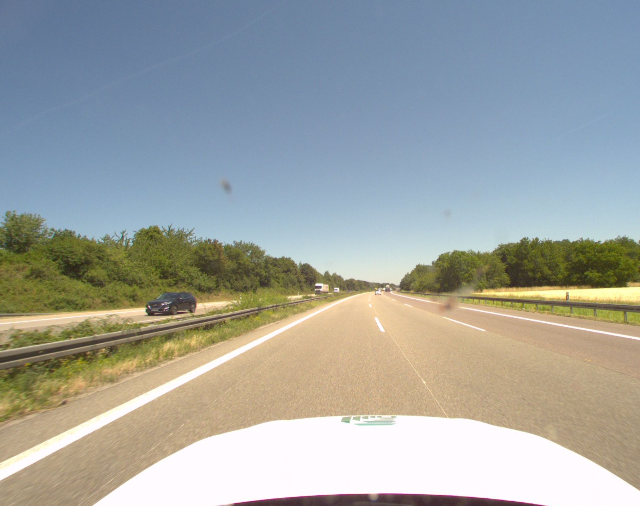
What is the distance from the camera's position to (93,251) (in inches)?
1659

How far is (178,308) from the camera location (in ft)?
88.0

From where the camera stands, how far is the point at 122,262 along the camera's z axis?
4536 centimetres

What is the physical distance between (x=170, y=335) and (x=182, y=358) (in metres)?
2.58

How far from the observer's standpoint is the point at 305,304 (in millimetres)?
30729

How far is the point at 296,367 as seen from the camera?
681 centimetres

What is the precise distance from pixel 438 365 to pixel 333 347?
3287mm

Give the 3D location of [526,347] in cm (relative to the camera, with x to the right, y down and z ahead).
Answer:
(547, 243, 821)

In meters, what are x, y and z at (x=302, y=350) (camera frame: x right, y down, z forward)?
(-0.42, 2.52, 8.87)

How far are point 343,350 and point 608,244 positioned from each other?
8980 cm

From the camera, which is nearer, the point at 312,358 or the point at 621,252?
the point at 312,358

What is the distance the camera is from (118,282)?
44704 mm

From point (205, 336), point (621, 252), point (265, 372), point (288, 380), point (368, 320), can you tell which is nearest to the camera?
point (288, 380)

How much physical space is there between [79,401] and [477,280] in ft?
255

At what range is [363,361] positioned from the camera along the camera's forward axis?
281 inches

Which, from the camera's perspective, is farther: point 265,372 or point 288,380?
point 265,372

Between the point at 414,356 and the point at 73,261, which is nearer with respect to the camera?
the point at 414,356

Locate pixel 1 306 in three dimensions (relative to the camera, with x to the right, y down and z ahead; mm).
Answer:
(-23278, 4103, 28440)

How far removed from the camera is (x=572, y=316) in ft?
53.7

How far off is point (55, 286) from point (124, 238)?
17.9 meters

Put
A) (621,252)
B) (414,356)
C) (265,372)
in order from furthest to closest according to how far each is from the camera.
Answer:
(621,252), (414,356), (265,372)

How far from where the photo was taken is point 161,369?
7044 millimetres

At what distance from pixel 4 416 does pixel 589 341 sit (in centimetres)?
1236
